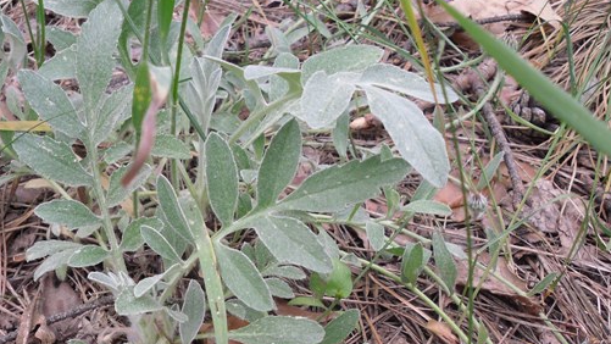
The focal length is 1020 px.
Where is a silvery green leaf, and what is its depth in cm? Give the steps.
Position in the image: (98, 60)
Endpoints: (90, 133), (104, 1)
Span in pixels = sqrt((104 - 90)**2 + (133 - 1)**2) = 133 px
True span ~ 4.6 cm
Depth = focal length * true span / span in pixels = 1020 * 4.6 / 133 = 35.3 cm
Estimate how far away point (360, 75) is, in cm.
33.5
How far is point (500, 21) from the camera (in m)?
0.52
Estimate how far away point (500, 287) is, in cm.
43.0
